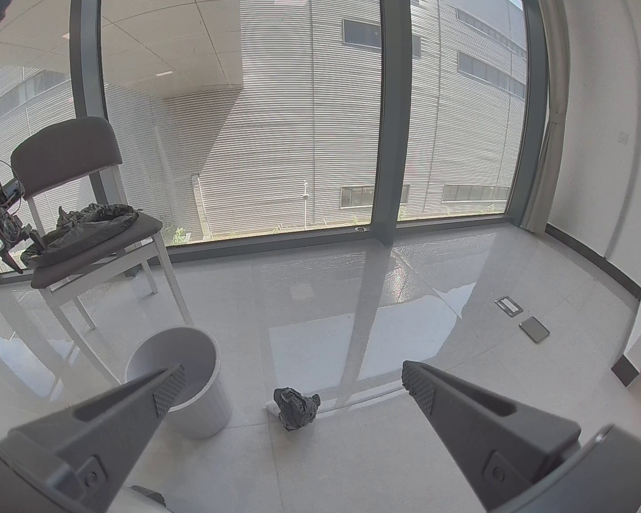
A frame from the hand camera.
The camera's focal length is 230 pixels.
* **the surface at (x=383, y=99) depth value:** 1070mm
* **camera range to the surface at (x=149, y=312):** 790mm
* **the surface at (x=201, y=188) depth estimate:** 1040mm
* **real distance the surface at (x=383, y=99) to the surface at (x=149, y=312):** 1531mm
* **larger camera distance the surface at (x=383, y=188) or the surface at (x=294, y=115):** The surface at (x=383, y=188)
